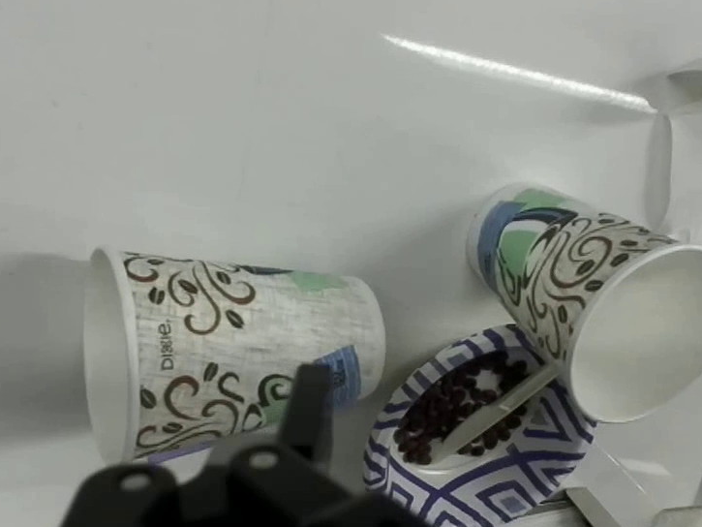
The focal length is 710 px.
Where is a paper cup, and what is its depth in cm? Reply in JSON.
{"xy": [206, 329], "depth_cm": 26.8}
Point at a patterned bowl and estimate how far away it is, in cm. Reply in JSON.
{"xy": [469, 494], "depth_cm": 45.2}
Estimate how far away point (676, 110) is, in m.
0.385
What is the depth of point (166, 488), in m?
0.106
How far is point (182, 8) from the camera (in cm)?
27.2
